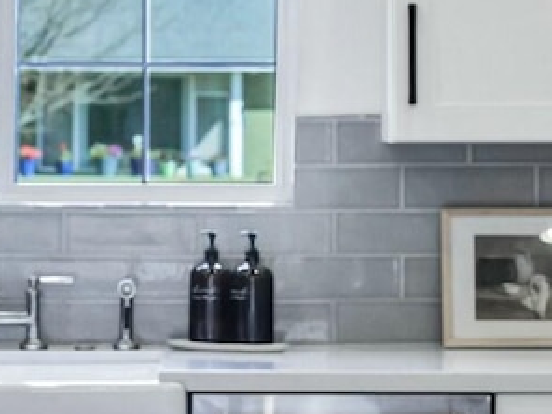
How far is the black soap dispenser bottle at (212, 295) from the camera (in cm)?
439.5
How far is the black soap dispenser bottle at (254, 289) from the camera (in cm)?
439.1
